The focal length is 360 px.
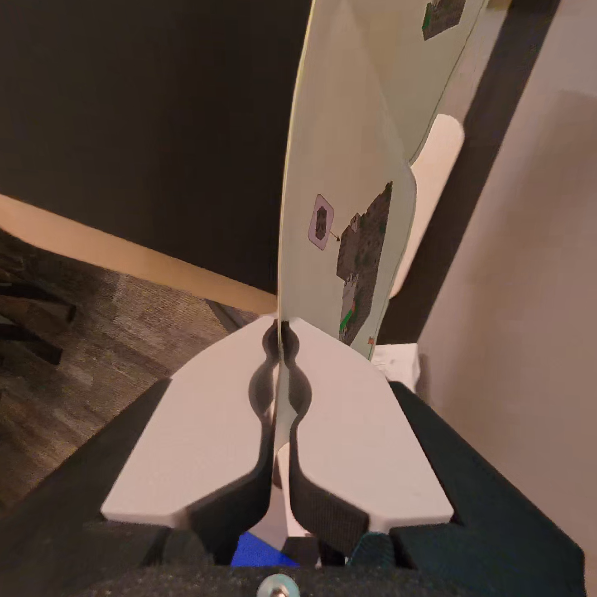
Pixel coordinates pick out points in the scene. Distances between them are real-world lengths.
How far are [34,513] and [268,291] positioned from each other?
0.229 meters

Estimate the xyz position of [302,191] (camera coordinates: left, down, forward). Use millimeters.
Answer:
(-1, -35, 131)

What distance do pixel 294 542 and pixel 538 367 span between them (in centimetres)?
35.4

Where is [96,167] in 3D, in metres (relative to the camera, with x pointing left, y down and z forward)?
(0.102, -0.065, 0.191)

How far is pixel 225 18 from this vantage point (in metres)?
0.223

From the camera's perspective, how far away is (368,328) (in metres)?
0.227

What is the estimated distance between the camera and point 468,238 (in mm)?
428

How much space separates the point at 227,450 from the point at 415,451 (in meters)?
0.039

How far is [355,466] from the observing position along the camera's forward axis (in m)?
0.069

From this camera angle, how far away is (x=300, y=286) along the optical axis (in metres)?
0.139

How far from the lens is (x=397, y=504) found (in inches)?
2.43

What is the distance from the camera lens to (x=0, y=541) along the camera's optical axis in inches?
2.03

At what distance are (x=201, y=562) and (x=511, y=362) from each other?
420 mm

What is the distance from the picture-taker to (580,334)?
377 mm

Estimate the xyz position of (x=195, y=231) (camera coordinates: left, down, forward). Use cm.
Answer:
(6.4, -4.0, 23.1)

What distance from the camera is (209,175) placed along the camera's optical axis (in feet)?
0.758

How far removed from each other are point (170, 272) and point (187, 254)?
1.6 centimetres
